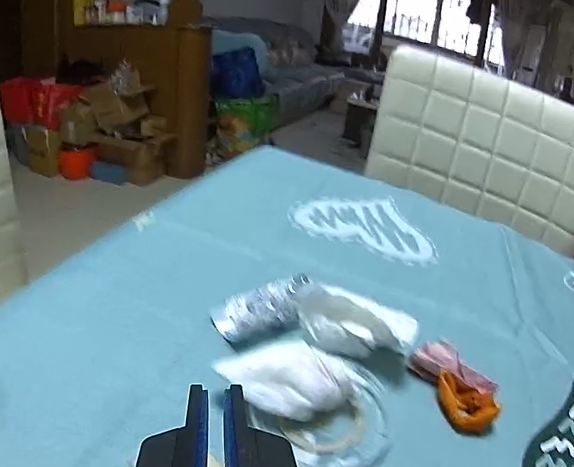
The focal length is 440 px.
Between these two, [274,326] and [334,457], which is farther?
[274,326]

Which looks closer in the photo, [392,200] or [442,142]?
[392,200]

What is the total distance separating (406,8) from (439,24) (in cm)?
46.2

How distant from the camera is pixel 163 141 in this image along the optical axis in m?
2.248

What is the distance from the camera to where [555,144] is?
0.600 meters

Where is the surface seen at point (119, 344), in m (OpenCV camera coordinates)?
(-0.111, 0.073, 0.270)

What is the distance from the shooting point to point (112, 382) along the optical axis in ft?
0.792

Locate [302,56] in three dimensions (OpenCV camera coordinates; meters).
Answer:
(0.240, -2.113, 4.952)

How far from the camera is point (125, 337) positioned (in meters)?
0.276

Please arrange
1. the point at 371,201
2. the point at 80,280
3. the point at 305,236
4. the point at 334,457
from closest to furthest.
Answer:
the point at 334,457
the point at 80,280
the point at 305,236
the point at 371,201

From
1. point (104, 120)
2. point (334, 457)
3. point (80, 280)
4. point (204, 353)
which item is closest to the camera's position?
point (334, 457)

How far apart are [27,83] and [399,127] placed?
232.2 cm

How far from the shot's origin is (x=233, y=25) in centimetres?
384.8

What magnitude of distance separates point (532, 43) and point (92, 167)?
200.28 inches

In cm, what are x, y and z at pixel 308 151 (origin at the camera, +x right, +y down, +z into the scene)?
(16.5, -58.9, 313.5)

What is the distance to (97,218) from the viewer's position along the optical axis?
1.912 meters

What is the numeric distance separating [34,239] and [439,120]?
1.691 meters

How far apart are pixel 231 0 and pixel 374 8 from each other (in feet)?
7.451

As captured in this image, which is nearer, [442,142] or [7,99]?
[442,142]

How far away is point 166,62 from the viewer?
7.054 feet

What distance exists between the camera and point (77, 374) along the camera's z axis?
23.9 cm

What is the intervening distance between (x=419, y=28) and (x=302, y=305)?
19.394ft

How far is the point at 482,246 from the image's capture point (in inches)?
19.75
